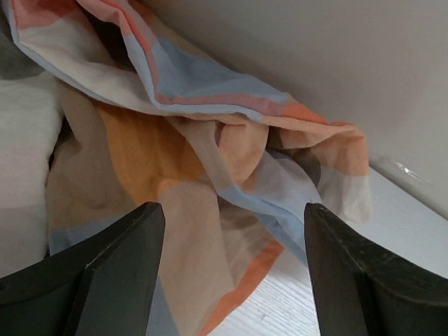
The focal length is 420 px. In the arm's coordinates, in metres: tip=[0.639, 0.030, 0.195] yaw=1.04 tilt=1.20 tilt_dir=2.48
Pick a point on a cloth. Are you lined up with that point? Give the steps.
Cloth: at (117, 139)
Spot straight below the gripper: (181, 241)
Error right in the image: about -0.041 m
Error up in the image: about 0.062 m
Image right, in the arm's axes = (cos(yaw), sin(yaw)) = (cos(1.04), sin(1.04)) = (0.506, 0.862)
Image up, in the arm's axes = (-sin(yaw), cos(yaw)) = (-0.862, 0.506)
Move = error right * image right + error up * image up = -0.041 * (0.506, 0.862) + 0.062 * (-0.862, 0.506) = (-0.074, -0.004) m
New position = tip + move = (0.639, 0.030) + (-0.074, -0.004) = (0.565, 0.026) m
Distance to move = sqrt((-0.074)^2 + (-0.004)^2) = 0.074 m
Lined up (within 0.02 m)? 0.074 >= 0.02, so no
